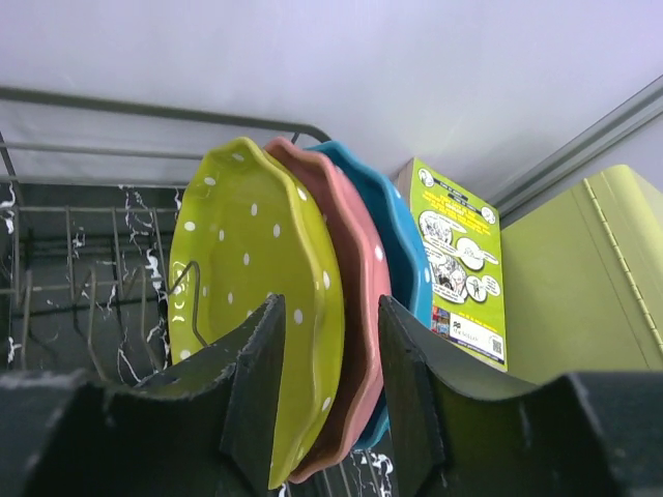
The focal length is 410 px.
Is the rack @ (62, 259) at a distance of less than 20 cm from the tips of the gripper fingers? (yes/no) No.
